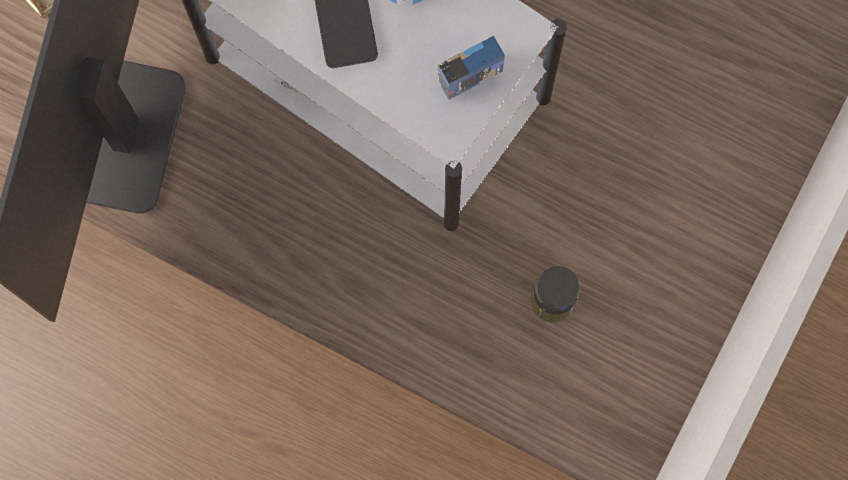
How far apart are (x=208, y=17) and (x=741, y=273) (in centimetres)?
84.0

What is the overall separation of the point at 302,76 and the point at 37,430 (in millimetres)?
1217

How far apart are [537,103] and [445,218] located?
0.776ft

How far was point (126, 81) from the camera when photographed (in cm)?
251.8

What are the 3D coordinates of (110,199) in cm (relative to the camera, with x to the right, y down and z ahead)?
(-45.4, -5.9, 248.0)

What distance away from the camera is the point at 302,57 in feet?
7.232

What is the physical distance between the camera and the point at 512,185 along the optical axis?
8.173ft

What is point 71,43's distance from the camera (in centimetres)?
217.0

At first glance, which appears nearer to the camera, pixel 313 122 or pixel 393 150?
pixel 393 150

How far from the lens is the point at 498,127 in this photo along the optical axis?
2343 mm

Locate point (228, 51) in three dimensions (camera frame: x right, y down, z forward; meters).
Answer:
(-0.289, -0.279, 2.531)

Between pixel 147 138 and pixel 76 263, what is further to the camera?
pixel 76 263

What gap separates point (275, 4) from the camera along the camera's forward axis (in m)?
2.220

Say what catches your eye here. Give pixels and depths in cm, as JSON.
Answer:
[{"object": "monitor", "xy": [82, 144], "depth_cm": 232.4}]

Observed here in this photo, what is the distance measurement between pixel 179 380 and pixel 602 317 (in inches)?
43.82

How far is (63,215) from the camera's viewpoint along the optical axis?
2.301 meters

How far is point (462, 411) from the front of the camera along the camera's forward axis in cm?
242.1

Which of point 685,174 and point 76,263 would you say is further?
point 76,263
